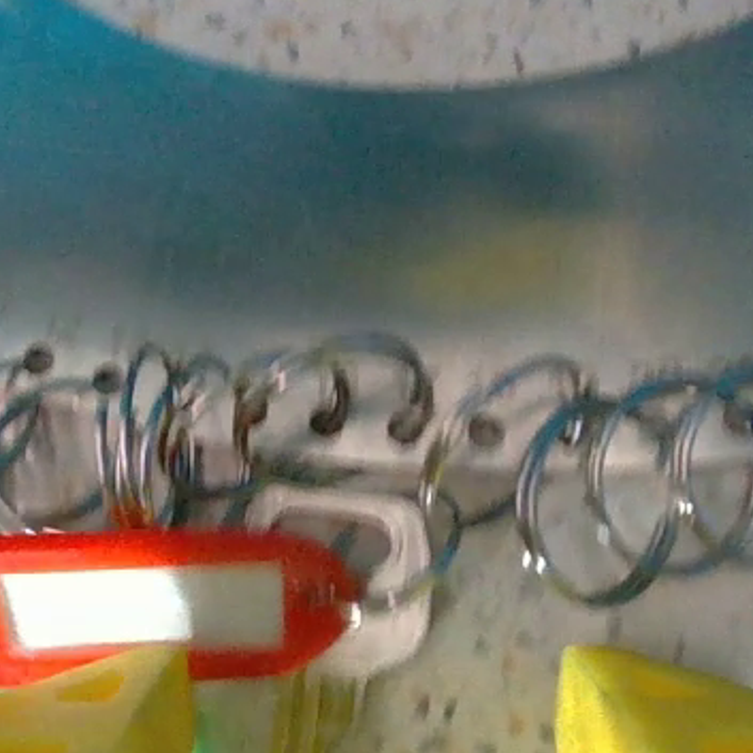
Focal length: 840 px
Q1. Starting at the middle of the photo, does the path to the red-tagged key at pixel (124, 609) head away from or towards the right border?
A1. Away from

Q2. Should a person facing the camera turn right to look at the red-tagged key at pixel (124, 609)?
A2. Yes

